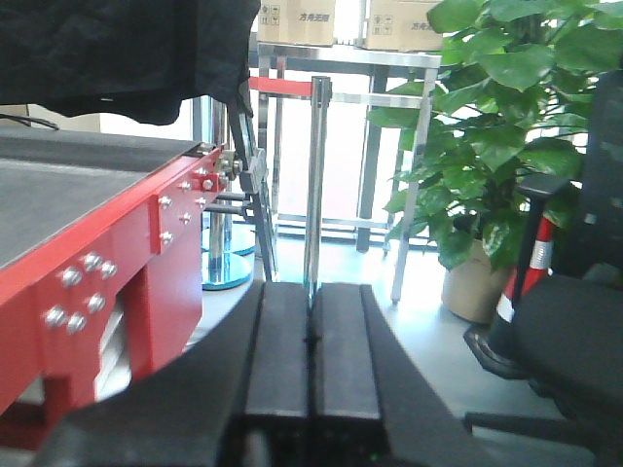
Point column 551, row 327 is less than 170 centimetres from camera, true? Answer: Yes.
